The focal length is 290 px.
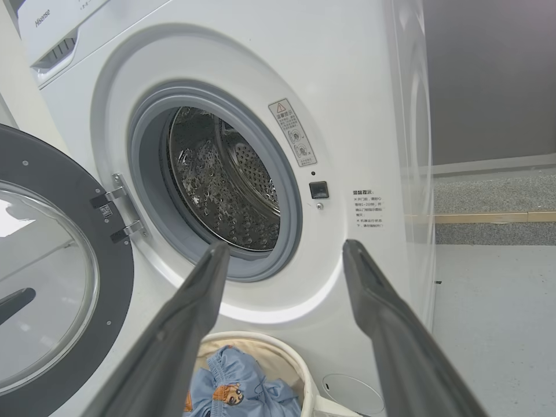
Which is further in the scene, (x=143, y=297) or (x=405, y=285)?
(x=143, y=297)

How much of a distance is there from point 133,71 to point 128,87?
0.098ft

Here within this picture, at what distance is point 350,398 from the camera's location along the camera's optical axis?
0.49 m

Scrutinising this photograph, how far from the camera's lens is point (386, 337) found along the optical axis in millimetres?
70

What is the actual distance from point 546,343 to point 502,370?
0.13 m

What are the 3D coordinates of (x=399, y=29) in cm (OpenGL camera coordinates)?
(12.0, 17.8, -27.4)

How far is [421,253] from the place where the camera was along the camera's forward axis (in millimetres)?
413

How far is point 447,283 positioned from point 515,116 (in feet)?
2.12

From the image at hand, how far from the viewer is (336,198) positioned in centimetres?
35.4

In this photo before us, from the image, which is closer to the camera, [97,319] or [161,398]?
[161,398]

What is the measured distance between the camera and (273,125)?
13.81 inches

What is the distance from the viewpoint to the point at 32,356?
0.44 meters

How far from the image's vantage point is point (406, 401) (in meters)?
0.06

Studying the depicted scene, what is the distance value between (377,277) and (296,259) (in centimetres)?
35.7

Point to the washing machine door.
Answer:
(4, 260)

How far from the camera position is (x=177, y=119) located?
0.55 m

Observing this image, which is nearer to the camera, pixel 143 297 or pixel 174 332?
pixel 174 332

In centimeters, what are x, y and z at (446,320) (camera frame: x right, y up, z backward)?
(41.0, -27.5, -67.8)
